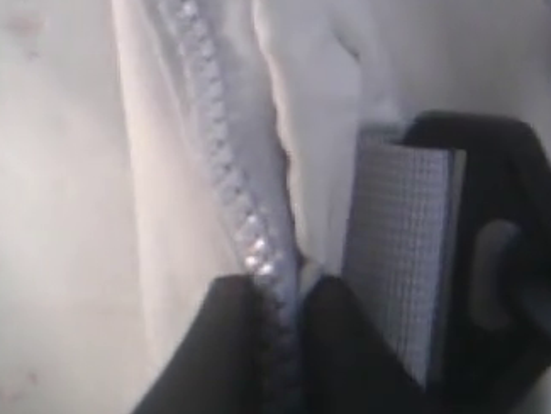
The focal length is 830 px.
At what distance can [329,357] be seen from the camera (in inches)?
3.74

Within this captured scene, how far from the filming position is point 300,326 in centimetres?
10.6

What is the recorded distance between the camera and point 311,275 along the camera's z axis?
0.377ft

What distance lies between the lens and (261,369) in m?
0.093

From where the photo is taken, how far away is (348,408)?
8.5 cm
